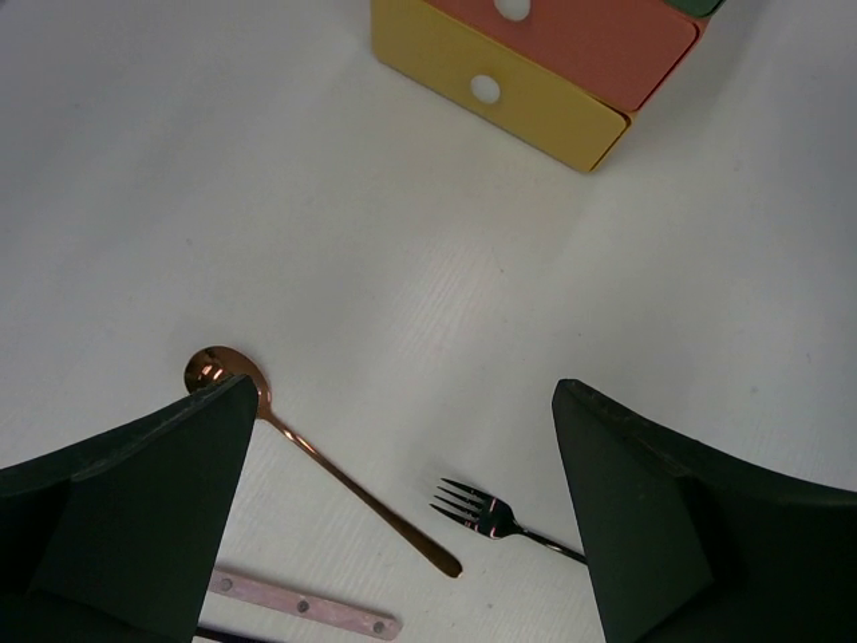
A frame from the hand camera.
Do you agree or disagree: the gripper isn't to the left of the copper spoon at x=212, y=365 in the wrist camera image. Agree.
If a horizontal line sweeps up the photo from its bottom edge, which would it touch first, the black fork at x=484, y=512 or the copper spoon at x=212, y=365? The black fork.
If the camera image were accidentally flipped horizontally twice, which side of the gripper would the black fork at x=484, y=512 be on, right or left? Right.
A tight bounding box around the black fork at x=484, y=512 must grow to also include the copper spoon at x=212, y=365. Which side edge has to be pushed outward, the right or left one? Left.
